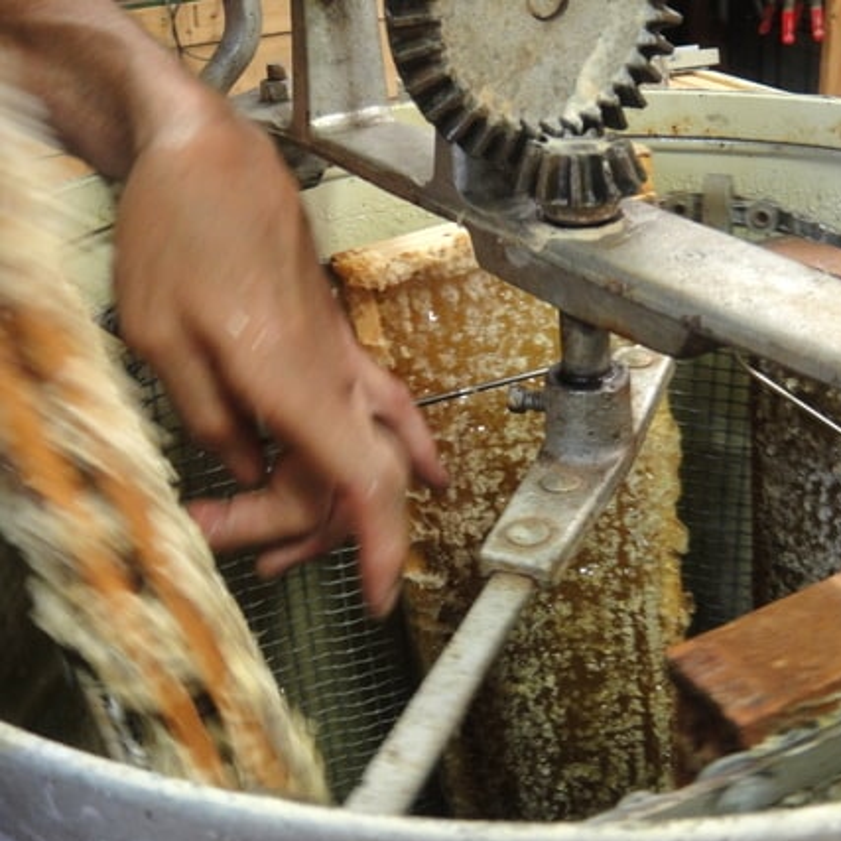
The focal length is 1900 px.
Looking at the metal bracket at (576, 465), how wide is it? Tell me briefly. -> Maybe 1.3 inches.
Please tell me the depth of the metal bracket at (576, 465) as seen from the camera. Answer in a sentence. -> The camera is 30.4 inches from the metal bracket at (576, 465).
